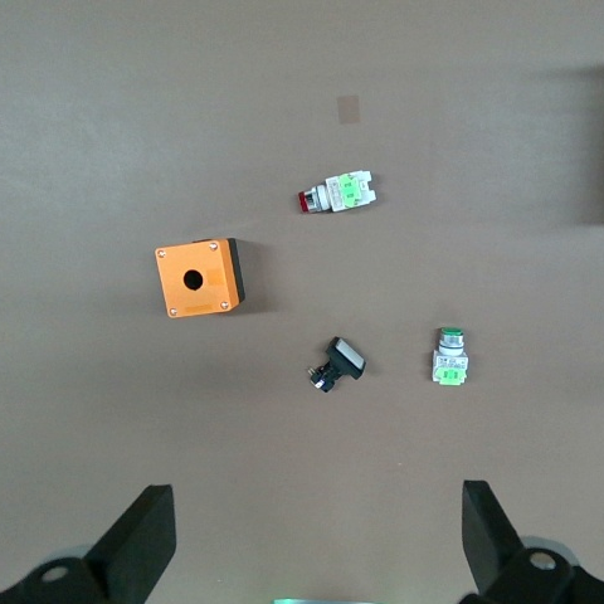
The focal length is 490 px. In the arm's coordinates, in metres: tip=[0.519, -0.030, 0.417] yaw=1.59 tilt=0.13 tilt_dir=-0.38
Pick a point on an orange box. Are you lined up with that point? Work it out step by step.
Orange box: at (201, 276)
Going straight down, the gripper lands at: (362, 284)
Offset right in the image ≈ -0.170 m
Offset up in the image ≈ 0.022 m
Image right, in the arm's axes = (cos(yaw), sin(yaw)) = (cos(1.59), sin(1.59)) = (-0.019, 1.000)
Image up, in the arm's axes = (-sin(yaw), cos(yaw)) = (-1.000, -0.019)
Move = offset right * image right + offset up * image up = -0.170 * (-0.019, 1.000) + 0.022 * (-1.000, -0.019) = (-0.019, -0.170) m
Target = tip + move = (0.519, -0.030) + (-0.019, -0.170) = (0.500, -0.200) m
Distance to move = sqrt((-0.019)^2 + (-0.170)^2) = 0.171 m
Lined up (within 0.02 m)? 0.171 >= 0.02, so no
